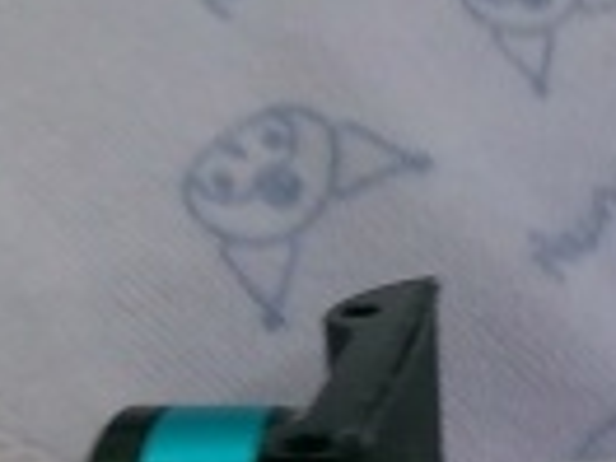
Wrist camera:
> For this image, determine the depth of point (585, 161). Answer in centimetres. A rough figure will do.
13 centimetres
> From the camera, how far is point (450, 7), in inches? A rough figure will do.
6 inches
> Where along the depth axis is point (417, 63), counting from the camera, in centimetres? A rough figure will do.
14 centimetres
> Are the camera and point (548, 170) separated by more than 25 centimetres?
No
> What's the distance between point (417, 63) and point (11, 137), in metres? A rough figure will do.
0.05 metres
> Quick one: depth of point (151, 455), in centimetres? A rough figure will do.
8 centimetres
